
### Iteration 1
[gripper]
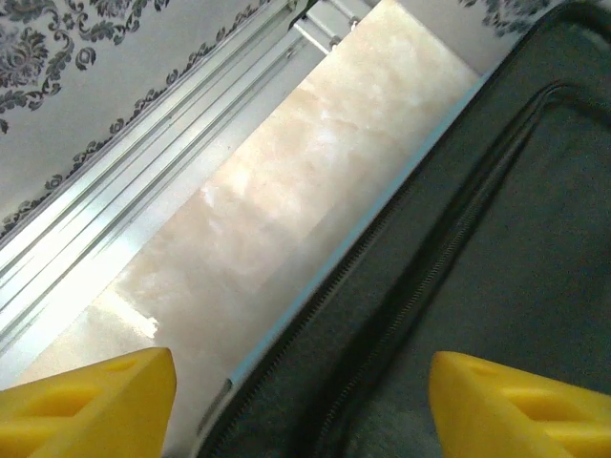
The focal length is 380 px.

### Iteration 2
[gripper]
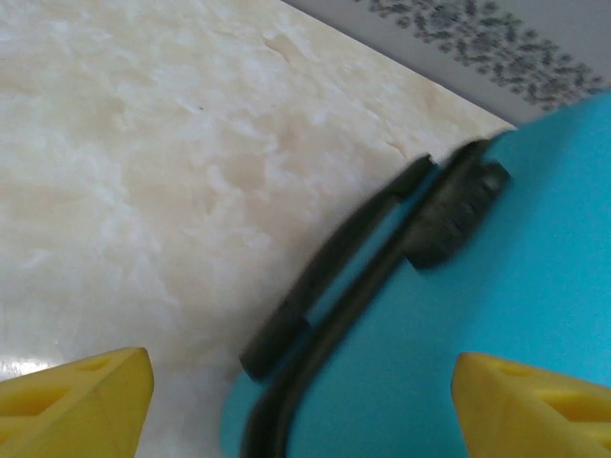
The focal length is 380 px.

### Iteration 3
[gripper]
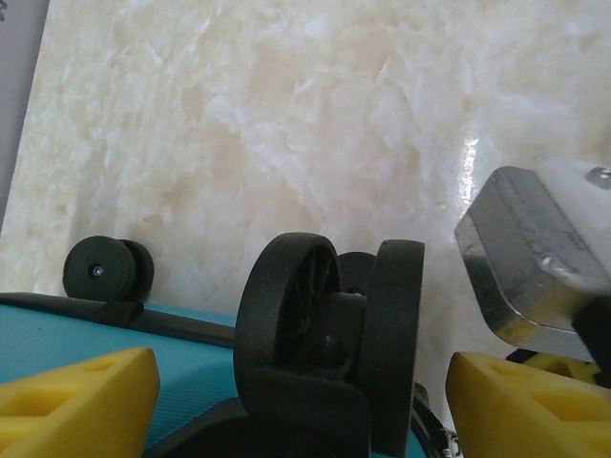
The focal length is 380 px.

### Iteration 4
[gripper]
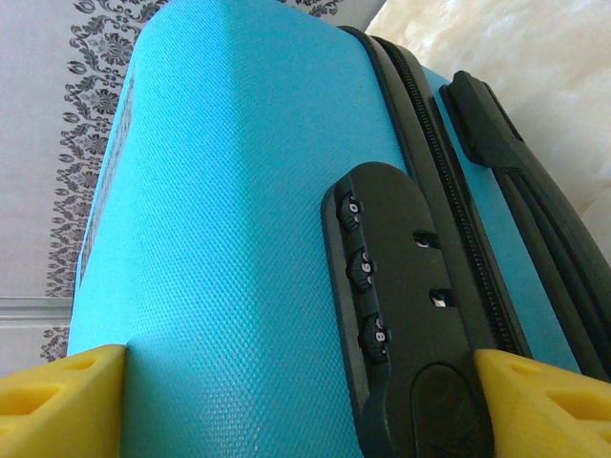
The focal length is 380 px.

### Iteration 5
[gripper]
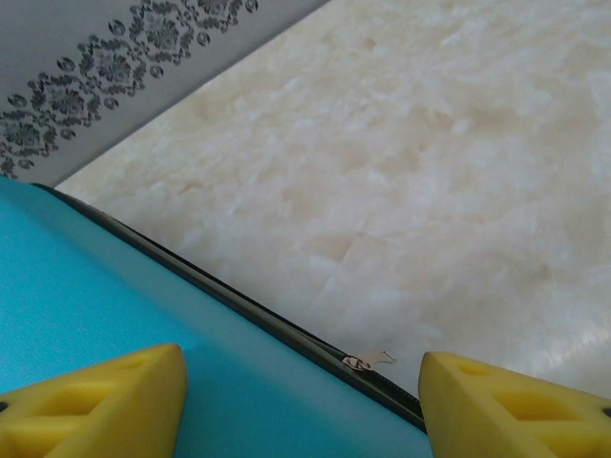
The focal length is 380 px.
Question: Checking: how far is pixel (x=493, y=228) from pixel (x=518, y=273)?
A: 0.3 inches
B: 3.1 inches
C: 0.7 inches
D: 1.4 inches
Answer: D

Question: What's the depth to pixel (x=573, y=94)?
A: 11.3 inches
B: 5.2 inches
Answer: A

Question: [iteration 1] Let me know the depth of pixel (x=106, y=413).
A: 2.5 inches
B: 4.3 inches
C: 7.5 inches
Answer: A

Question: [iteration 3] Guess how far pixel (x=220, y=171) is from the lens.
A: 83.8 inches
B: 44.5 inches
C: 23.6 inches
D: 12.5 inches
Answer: D

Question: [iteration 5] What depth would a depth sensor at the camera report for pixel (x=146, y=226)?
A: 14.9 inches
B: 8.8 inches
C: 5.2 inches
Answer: A

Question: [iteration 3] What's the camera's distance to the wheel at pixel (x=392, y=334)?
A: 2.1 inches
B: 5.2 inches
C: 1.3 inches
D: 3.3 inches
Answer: D

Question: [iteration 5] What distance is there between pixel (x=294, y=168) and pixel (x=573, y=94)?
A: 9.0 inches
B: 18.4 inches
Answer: A

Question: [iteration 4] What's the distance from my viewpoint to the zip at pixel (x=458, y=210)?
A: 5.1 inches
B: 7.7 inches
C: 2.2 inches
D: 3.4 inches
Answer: A

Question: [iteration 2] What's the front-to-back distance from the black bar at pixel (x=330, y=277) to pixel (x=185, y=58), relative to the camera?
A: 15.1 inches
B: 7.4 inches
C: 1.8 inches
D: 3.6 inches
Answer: D

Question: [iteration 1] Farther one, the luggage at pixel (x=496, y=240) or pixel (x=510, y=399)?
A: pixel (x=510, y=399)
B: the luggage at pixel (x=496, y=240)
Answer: B

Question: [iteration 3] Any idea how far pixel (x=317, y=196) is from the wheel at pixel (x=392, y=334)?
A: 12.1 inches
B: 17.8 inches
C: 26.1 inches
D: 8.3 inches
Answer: D

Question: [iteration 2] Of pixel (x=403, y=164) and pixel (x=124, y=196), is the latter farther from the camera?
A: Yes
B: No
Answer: B

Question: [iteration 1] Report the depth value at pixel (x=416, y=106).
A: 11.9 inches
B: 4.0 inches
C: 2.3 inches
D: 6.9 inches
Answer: A

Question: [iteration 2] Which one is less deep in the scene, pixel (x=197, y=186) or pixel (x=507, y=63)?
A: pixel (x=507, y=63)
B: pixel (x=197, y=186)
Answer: B

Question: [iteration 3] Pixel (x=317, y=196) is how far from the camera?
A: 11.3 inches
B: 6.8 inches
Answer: A

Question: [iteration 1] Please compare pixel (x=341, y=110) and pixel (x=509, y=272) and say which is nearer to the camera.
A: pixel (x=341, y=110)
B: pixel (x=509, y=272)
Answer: B

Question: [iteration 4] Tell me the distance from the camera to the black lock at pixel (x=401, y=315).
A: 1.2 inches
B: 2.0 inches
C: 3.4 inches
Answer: C

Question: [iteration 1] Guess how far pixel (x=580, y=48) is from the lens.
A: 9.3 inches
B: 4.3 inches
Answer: A

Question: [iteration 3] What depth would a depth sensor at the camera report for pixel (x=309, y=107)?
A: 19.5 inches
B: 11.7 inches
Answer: B

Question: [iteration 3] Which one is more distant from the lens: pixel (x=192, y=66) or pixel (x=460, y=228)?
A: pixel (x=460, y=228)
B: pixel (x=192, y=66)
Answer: B

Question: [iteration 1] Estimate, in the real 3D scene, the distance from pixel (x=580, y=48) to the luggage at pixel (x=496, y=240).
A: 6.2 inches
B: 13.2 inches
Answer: A

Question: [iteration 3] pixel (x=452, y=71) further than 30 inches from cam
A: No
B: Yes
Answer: A

